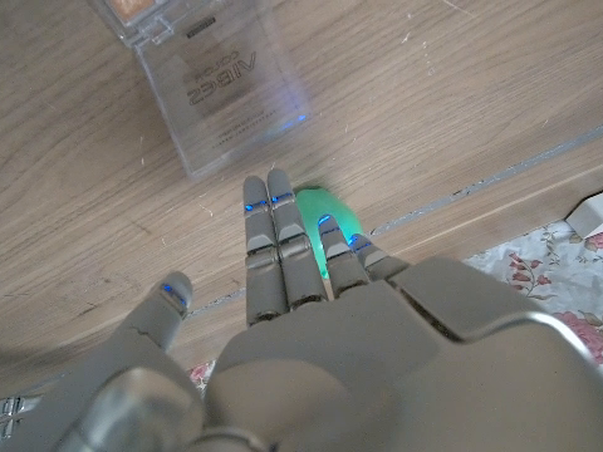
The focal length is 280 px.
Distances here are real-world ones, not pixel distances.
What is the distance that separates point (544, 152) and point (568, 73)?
116 millimetres

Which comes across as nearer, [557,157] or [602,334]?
[557,157]

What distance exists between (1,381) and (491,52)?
2.399ft

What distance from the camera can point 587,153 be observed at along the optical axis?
368mm

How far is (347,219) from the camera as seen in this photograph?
243 mm

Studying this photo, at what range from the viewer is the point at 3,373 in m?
0.414

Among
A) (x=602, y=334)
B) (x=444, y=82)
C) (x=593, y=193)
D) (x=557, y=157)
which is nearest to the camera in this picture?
(x=444, y=82)

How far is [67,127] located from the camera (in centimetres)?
17.0

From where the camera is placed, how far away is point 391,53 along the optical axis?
190 millimetres

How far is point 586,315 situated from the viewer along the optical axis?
451mm

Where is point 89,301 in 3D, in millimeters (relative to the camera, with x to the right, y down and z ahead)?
(-248, 82, 325)

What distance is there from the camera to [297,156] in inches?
9.34

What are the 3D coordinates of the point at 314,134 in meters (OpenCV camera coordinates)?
(0.010, -0.066, 0.225)

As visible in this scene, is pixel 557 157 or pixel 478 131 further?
pixel 557 157

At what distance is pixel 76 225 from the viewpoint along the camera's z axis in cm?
23.0

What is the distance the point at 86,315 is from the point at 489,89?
0.485m

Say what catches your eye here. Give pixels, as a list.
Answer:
- green ball [341,212]

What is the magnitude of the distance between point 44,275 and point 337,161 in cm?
29.5
